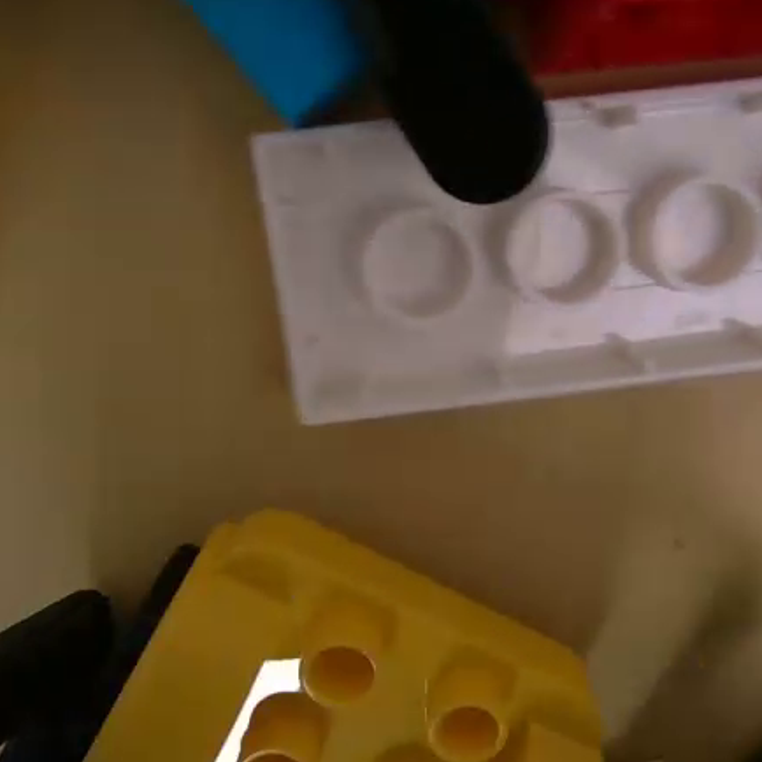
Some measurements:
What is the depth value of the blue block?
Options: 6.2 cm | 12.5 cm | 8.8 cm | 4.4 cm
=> 6.2 cm
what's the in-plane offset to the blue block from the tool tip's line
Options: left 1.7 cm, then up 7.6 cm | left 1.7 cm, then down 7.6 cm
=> left 1.7 cm, then up 7.6 cm
